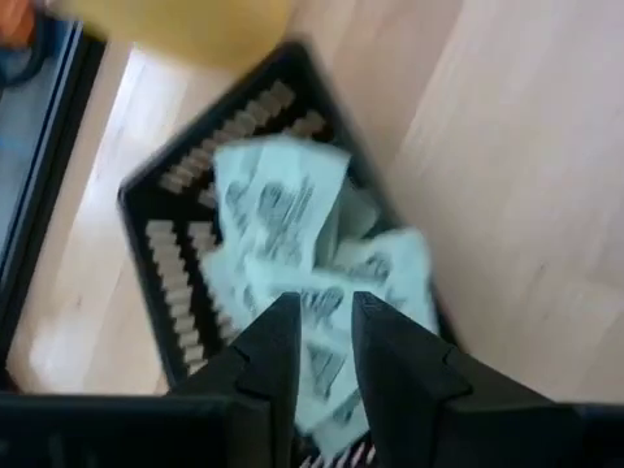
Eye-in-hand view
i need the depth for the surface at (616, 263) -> About 14.9 cm from the camera.
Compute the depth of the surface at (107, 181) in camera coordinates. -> Somewhere near 27.9 cm.
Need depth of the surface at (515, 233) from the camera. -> That's 16.3 cm.
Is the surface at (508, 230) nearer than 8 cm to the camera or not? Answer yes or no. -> no
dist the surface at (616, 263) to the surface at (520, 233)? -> About 3.0 cm apart.
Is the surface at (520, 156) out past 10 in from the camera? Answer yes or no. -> no
